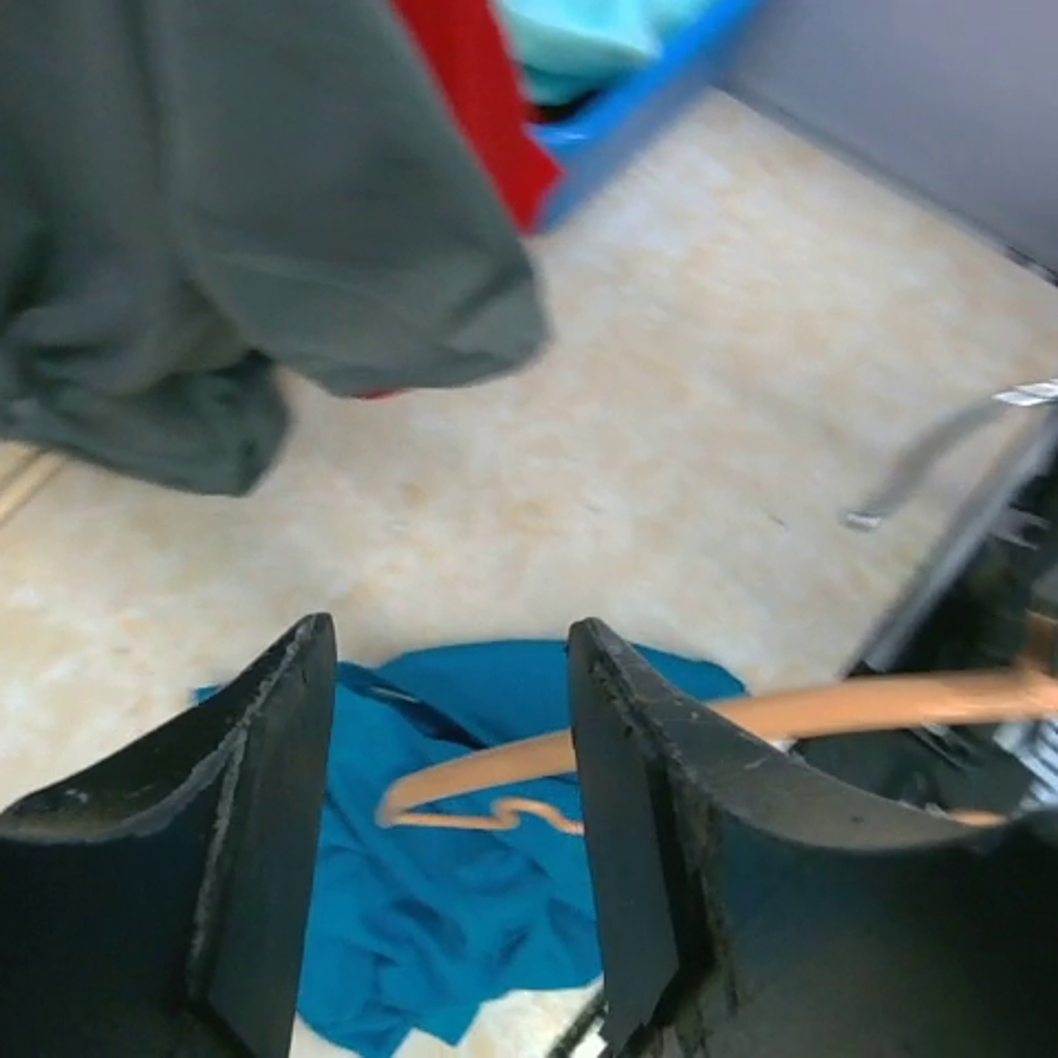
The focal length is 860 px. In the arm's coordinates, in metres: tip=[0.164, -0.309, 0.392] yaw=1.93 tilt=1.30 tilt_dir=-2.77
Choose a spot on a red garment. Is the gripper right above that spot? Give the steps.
Red garment: pixel (472, 60)
Where the gripper would land: (484, 830)
Gap right in the picture ≈ 0.003 m
Gap up in the picture ≈ 0.225 m
Picture right, in the arm's axes = (cos(yaw), sin(yaw)) = (cos(1.93), sin(1.93)) = (-0.352, 0.936)
Picture up, in the arm's axes = (-sin(yaw), cos(yaw)) = (-0.936, -0.352)
Move = gap right × picture right + gap up × picture up = 0.003 × (-0.352, 0.936) + 0.225 × (-0.936, -0.352) = (-0.212, -0.076) m
Goal = tip + move = (0.164, -0.309) + (-0.212, -0.076) = (-0.048, -0.385) m
Distance to move = √((-0.212)² + (-0.076)²) = 0.225 m
Lined up (within 0.02 m)? 0.225 ≥ 0.02, so no
